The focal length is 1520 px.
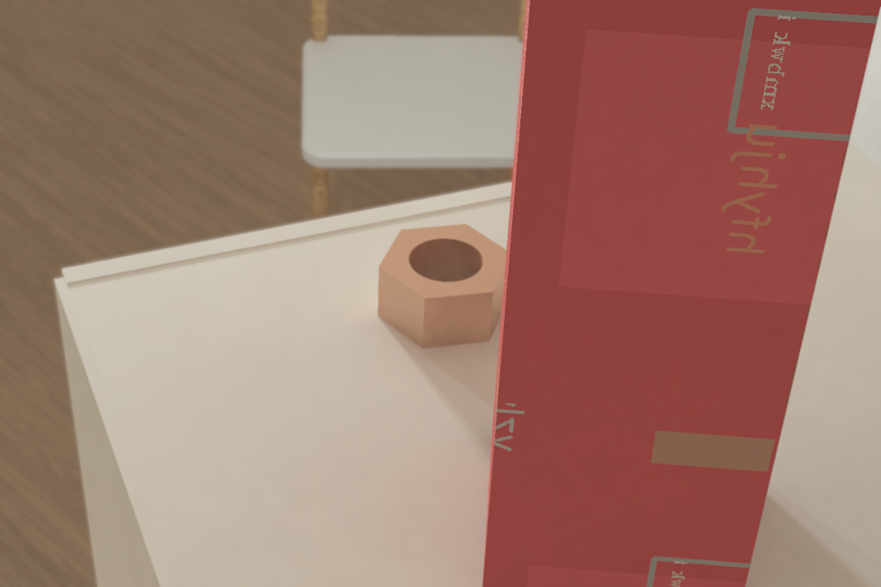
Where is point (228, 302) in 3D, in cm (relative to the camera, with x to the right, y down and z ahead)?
(-7.0, 0.3, 50.6)

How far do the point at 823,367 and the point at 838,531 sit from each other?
74mm

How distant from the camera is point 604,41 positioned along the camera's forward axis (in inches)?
12.02

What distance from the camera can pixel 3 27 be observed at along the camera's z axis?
12.319 ft

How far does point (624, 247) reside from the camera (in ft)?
1.099

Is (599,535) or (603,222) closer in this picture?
(603,222)

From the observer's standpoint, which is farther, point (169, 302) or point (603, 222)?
point (169, 302)

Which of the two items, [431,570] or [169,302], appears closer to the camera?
[431,570]

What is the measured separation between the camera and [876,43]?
1.121 metres

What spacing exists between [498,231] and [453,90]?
7.029ft

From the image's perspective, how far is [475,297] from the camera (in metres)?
0.482

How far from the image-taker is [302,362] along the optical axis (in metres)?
0.482

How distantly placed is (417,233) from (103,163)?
2874mm

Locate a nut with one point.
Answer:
[442,303]

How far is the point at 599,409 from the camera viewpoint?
14.31 inches

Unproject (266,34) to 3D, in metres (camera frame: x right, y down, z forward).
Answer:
(-0.431, -0.642, 3.778)

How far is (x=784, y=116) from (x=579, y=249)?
0.053 meters

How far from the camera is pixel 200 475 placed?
1.443ft
